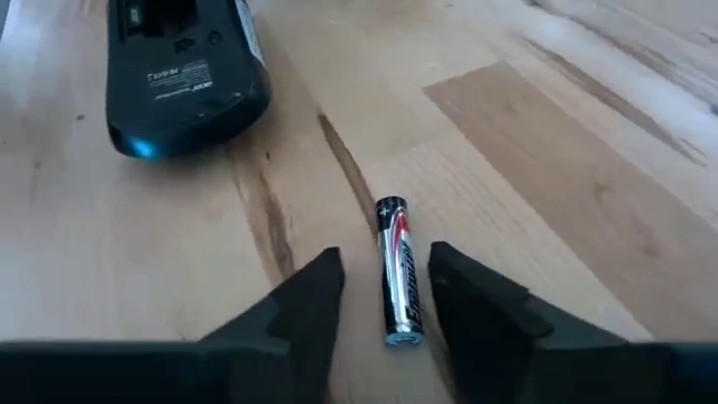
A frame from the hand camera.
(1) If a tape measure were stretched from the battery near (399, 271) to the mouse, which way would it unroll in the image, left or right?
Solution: left
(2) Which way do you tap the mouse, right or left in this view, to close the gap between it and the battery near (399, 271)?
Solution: right
